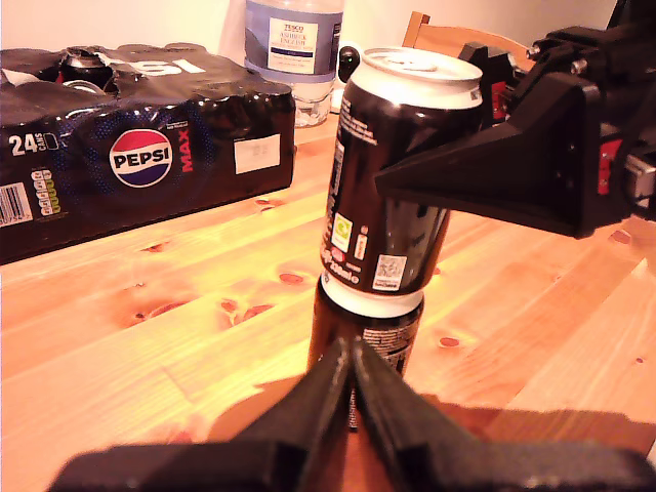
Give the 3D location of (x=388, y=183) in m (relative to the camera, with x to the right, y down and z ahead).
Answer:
(0.023, -0.029, 0.197)

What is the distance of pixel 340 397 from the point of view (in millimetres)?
108

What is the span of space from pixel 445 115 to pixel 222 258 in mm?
308

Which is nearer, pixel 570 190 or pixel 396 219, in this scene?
pixel 570 190

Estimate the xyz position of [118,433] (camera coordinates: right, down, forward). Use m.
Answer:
(-0.133, 0.111, 0.285)

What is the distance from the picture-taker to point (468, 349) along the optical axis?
15.14 inches

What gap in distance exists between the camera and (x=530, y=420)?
33.1cm

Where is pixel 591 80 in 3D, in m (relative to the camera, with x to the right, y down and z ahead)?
(0.106, -0.071, 0.193)

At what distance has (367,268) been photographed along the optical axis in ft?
0.748

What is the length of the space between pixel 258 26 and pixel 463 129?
0.593 metres

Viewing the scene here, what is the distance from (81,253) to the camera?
426mm

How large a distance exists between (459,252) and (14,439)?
1.368ft

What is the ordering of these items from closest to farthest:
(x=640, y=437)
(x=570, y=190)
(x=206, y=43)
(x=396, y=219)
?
(x=570, y=190)
(x=396, y=219)
(x=640, y=437)
(x=206, y=43)

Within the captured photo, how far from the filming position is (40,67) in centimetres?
49.9

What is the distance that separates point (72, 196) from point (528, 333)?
419 mm

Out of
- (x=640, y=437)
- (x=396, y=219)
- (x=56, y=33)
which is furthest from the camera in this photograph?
(x=56, y=33)

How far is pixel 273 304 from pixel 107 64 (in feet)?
1.058

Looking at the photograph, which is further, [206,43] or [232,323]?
[206,43]

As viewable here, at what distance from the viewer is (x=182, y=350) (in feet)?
1.135

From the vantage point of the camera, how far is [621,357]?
1.309ft

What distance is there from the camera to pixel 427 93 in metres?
0.183

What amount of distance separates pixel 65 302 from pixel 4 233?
0.272 ft

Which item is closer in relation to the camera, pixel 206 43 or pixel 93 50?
pixel 93 50
